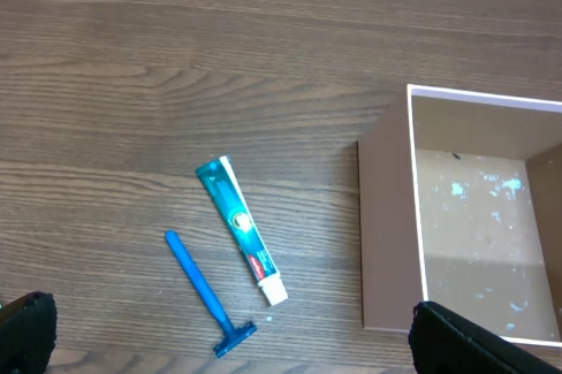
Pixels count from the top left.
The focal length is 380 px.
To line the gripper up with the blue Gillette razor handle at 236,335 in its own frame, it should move 5 millimeters to the right and 176 millimeters down.
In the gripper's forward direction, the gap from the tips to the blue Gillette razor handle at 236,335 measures 151 millimeters.
